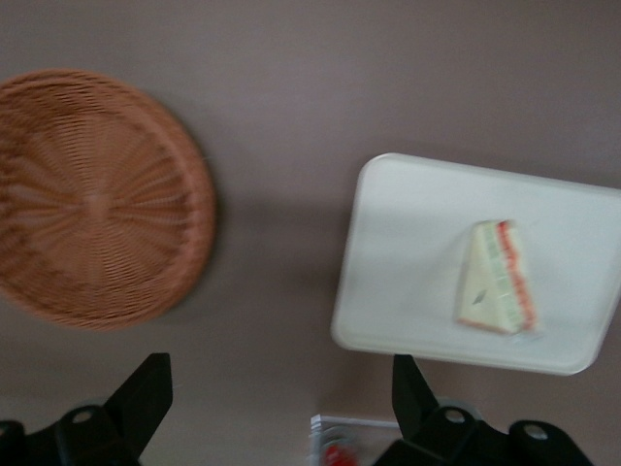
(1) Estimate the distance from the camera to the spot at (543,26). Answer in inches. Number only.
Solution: 17.0
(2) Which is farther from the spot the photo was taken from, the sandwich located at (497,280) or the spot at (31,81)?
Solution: sandwich located at (497,280)
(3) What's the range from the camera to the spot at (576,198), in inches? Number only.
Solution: 19.0
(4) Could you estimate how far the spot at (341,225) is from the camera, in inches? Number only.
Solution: 19.2
